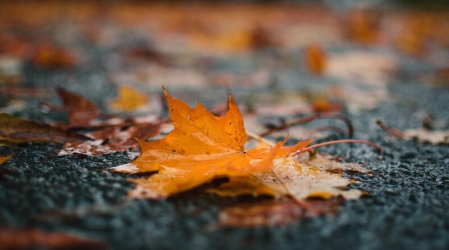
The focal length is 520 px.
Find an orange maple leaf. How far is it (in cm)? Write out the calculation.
Location: (198, 151)
Opposite edges: (113, 169), (310, 141)
Size in pixels = √((310 - 113)² + (169 - 141)²) = 199 px
True size ≈ 9.1 cm
Depth = focal length × true size / size in pixels = 520 × 9.1 / 199 = 23.8 cm
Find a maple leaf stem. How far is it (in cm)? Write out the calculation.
Location: (337, 142)
Opposite edges: (292, 154), (380, 146)
Size in pixels = √((380 - 292)² + (154 - 146)²) = 88 px
True size ≈ 4.7 cm
Depth = focal length × true size / size in pixels = 520 × 4.7 / 88 = 27.8 cm
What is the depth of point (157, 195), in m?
0.22
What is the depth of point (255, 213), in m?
0.21
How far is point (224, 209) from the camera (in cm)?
21.1
